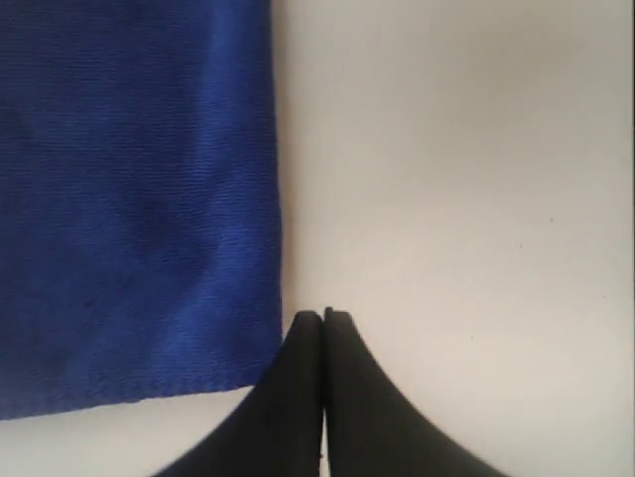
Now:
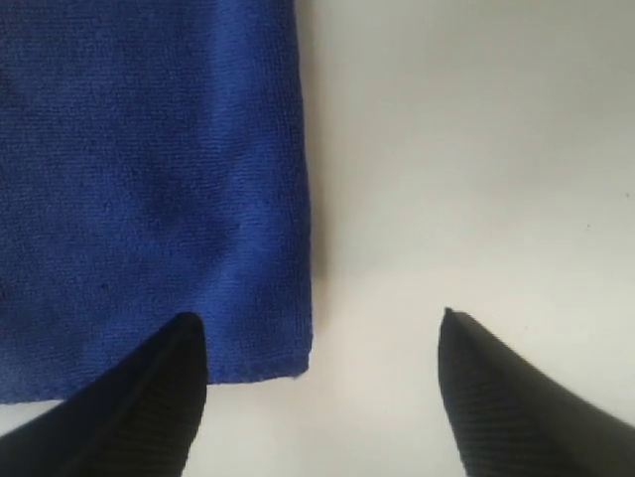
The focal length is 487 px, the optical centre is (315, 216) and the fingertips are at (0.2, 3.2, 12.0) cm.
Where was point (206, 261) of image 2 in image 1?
[187, 279]
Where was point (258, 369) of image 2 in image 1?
[233, 377]
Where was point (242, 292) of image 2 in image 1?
[219, 306]
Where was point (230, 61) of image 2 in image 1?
[217, 102]
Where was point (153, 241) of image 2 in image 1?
[138, 261]
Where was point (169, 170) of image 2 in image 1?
[156, 196]
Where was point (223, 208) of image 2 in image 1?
[204, 230]
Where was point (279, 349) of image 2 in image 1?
[253, 358]
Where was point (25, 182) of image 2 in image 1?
[24, 206]
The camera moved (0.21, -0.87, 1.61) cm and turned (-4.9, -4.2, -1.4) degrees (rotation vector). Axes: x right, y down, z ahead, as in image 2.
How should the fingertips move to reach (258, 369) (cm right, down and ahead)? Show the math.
Match in image 1: (233, 377)
Lens distortion: small
With the camera's turn undone = (233, 377) rotated by (4.9, 4.2, 1.4) degrees = (268, 329)
Disparity in y = 329 − 369 = -40 px
Pixels from centre = 329 − 216 = 113 px
Depth = (focal length × move down − pixels from centre × move ahead) ÷ disparity = (487 × (-0.87) − 113 × 1.61) ÷ (-40) = (-423.69 − 181.93) ÷ (-40) = -605.62 ÷ (-40) = 15.1 cm
Right of the camera = (x − centre x) × depth ÷ focal length = (258 − 315) × 15.1 ÷ 487 = -1.8 cm
Down from the camera = (y − centre y) × depth ÷ focal length = (369 − 216) × 15.1 ÷ 487 = 4.7 cm
Offset = (right, down, depth) − fingertips = (-1.8, 4.7, 15.1) − (0.2, 3.2, 12.0) = (-2.0, 1.5, 3.1) cm
Between the fingers? no
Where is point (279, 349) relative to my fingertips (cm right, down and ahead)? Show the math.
Match in image 1: (253, 358)
Lens distortion: small
With the camera's turn undone = (253, 358) rotated by (4.9, 4.2, 1.4) degrees = (287, 312)
Disparity in y = 312 − 349 = -37 px
Pixels from centre = 312 − 216 = 96 px
Depth = (focal length × move down − pixels from centre × move ahead) ÷ disparity = (487 × (-0.87) − 96 × 1.61) ÷ (-37) = (-423.69 − 154.56) ÷ (-37) = -578.25 ÷ (-37) = 15.6 cm
Right of the camera = (x − centre x) × depth ÷ focal length = (279 − 315) × 15.6 ÷ 487 = -1.2 cm
Down from the camera = (y − centre y) × depth ÷ focal length = (349 − 216) × 15.6 ÷ 487 = 4.3 cm
Offset = (right, down, depth) − fingertips = (-1.2, 4.3, 15.6) − (0.2, 3.2, 12.0) = (-1.4, 1.1, 3.6) cm
Between the fingers? no
